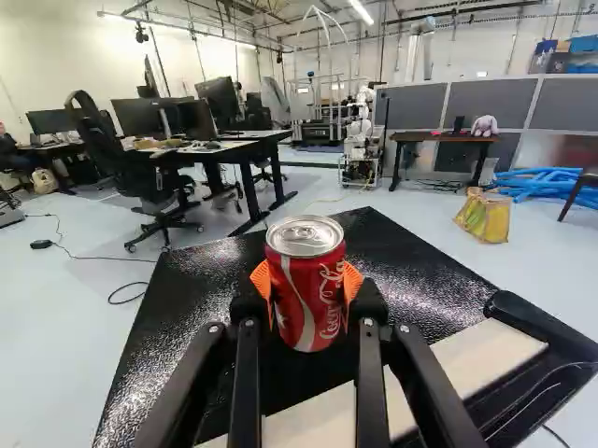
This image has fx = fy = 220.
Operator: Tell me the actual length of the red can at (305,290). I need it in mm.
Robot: ~117 millimetres
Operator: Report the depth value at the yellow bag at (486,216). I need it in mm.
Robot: ~1751 millimetres
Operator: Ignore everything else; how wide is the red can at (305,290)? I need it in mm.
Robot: ~52 millimetres
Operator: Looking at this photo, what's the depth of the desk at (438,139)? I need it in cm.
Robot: ~244.1 centimetres
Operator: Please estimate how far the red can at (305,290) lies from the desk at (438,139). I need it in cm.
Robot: ~290.8 centimetres
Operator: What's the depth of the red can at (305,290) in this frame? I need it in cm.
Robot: ~15.9 centimetres
